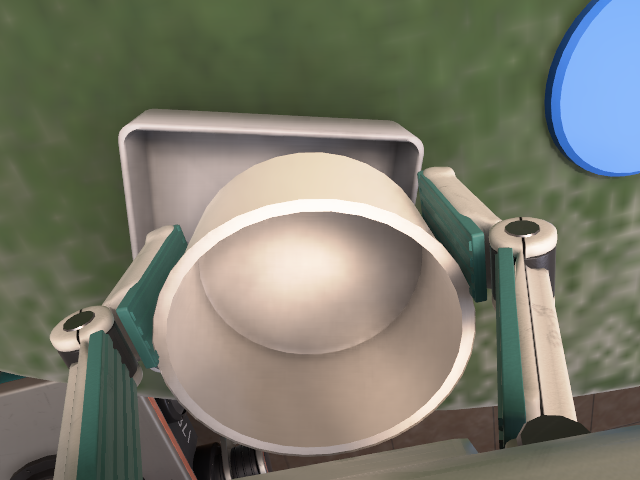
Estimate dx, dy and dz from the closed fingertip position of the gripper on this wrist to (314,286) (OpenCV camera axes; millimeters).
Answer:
(4, 21, 23)

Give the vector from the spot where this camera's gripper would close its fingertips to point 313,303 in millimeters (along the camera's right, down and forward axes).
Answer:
(4, 29, 27)

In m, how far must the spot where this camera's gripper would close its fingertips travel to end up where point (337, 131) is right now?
0.05

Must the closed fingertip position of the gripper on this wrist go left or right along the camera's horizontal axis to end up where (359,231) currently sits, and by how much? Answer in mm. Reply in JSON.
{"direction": "right", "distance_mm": 23}

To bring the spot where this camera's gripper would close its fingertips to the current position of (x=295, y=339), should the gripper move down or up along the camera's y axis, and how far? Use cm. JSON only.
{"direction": "down", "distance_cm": 4.7}

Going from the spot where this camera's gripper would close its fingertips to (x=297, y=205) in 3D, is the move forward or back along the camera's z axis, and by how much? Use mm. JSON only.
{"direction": "back", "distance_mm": 51}

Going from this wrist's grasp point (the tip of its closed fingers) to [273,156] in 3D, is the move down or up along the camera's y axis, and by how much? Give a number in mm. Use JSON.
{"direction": "up", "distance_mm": 42}

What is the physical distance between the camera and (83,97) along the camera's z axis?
207 mm

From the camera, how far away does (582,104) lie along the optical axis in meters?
0.23

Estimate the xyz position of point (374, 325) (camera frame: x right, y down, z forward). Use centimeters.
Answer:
(2.5, 4.0, 20.6)

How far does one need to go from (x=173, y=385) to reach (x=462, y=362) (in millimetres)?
97

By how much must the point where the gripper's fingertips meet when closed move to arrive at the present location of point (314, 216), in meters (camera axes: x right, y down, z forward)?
(0.004, -0.009, 0.008)

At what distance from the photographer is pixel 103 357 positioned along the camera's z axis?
0.11m

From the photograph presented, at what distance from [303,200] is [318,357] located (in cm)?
10.9

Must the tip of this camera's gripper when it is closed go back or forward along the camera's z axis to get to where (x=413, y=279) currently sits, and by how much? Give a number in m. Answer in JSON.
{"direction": "forward", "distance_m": 0.023}

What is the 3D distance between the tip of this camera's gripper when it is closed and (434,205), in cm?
5.1

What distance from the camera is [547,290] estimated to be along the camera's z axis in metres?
0.11

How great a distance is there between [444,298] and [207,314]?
97 millimetres

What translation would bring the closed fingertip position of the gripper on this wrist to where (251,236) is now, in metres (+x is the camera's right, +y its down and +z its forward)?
(-0.022, -0.001, 0.010)

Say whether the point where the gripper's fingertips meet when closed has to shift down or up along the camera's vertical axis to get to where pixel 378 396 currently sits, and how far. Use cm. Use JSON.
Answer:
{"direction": "down", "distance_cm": 6.3}
